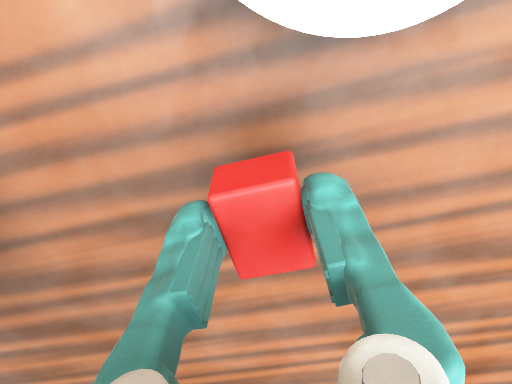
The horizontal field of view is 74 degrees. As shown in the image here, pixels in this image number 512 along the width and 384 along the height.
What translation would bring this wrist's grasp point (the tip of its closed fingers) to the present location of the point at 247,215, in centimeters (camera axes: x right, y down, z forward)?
(-0.5, 0.0, -1.0)

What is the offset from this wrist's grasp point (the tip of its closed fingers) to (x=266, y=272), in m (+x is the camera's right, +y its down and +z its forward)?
(0.002, 0.022, 0.005)

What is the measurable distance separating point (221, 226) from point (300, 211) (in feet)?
0.089

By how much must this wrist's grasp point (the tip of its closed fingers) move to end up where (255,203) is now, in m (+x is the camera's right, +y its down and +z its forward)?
(-0.002, -0.004, -0.012)

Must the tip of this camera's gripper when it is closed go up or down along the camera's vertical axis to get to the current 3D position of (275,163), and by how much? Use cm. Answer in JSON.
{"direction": "up", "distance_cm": 1.8}

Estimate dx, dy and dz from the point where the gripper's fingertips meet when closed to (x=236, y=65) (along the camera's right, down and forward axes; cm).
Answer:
(-1.0, -6.1, 2.0)

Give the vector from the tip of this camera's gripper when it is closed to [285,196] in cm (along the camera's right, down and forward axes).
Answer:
(0.7, -0.7, -1.4)

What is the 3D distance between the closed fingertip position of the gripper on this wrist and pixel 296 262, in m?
0.022

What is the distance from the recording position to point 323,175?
4.28 inches

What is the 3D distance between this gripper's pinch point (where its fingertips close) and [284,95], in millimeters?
58

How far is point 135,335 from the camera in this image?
0.273ft

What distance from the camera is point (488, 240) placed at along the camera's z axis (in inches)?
7.53

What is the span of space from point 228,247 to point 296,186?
1.34 inches

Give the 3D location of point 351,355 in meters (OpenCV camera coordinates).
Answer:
(0.018, 0.030, 0.063)

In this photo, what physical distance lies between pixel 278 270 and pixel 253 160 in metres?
0.042

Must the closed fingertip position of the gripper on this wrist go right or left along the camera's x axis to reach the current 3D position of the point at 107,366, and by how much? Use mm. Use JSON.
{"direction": "left", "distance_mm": 36}

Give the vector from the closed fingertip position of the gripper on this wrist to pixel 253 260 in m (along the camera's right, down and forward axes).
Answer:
(-0.003, 0.017, 0.001)

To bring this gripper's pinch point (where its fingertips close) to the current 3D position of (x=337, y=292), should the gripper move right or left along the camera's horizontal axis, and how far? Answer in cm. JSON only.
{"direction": "right", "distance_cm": 1.9}

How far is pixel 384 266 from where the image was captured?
8.0 centimetres

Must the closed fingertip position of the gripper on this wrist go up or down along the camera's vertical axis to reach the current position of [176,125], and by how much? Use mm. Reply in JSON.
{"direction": "up", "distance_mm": 39}
